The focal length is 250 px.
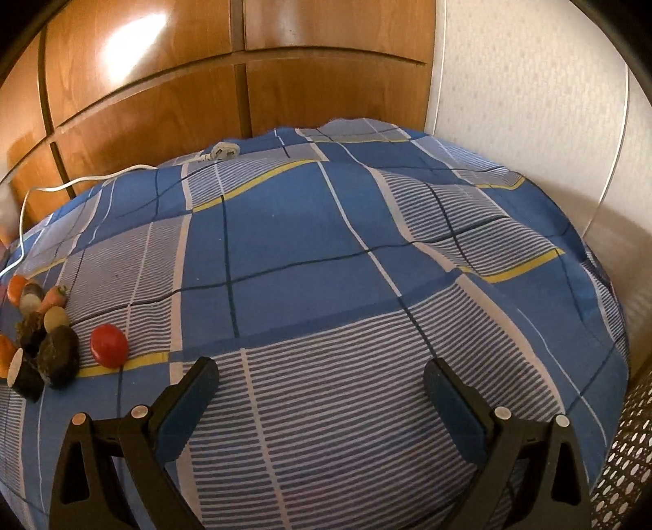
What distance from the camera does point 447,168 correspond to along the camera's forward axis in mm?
286

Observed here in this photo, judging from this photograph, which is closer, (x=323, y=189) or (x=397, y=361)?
(x=397, y=361)

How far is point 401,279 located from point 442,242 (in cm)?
5.9

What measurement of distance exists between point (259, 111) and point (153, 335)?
392 millimetres

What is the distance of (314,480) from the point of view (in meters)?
0.076

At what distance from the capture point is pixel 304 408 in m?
0.098

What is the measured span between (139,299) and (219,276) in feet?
0.204

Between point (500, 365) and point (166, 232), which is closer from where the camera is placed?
point (500, 365)

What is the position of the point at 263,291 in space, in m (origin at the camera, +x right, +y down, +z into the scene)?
(-0.034, 0.004, 0.144)

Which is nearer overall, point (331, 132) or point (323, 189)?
point (323, 189)

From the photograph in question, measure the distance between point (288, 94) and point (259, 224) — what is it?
31.1 cm

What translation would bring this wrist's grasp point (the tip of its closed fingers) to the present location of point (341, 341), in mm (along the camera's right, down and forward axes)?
(9, -8, -7)

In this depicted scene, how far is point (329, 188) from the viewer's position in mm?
194

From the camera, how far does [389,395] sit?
4.01 inches

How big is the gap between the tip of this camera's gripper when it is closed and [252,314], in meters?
0.044

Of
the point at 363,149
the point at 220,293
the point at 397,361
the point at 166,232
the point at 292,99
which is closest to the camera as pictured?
the point at 397,361

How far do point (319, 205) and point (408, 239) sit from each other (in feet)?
0.244

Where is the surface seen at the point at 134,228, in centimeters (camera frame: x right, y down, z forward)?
(-18.4, -5.6, 19.5)

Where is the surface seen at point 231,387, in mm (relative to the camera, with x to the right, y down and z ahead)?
(-41, 47, 104)

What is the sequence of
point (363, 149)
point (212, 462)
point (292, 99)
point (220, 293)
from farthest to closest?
point (292, 99) → point (363, 149) → point (220, 293) → point (212, 462)

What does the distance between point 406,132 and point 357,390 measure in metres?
0.416

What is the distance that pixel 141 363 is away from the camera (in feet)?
0.353

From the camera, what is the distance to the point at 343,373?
0.110 meters

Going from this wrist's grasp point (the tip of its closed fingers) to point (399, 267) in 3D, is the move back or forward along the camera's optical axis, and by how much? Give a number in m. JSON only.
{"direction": "forward", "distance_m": 0.027}

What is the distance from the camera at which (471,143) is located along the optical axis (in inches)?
13.93

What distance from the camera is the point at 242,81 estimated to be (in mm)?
292

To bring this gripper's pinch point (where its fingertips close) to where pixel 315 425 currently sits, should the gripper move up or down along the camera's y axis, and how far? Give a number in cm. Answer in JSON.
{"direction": "down", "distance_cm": 2.2}
